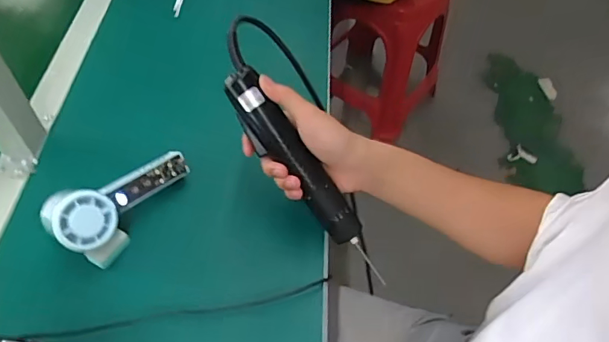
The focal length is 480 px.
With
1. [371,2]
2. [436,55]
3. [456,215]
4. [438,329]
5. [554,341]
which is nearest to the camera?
[554,341]

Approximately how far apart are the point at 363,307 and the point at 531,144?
1089mm

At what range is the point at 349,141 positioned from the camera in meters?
0.453

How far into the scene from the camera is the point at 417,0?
1.308 metres

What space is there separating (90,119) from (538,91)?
1526 millimetres

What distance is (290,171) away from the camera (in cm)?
47.2

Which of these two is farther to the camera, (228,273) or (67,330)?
(228,273)

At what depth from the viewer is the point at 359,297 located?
745 mm

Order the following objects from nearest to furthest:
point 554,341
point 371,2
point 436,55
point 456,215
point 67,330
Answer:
point 554,341, point 67,330, point 456,215, point 371,2, point 436,55

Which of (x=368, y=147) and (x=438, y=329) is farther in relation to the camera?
(x=438, y=329)

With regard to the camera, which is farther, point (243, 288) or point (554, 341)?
point (243, 288)

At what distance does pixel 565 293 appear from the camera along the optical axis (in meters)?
0.335

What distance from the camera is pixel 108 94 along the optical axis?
65.3 centimetres

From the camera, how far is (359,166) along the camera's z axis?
45.2cm

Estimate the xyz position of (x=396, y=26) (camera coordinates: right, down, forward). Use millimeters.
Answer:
(249, -390, 1292)

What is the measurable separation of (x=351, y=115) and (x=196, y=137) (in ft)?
3.013

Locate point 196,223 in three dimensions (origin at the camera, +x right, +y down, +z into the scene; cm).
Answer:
(-12.5, 6.0, 55.3)

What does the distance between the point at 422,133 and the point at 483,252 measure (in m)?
1.145

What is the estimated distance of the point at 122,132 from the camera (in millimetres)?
675

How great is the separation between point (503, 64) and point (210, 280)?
1529 mm

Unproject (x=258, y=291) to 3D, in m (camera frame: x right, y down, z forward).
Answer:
(-0.047, 0.123, 0.490)

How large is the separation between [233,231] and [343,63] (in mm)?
1288

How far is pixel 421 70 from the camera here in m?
1.639
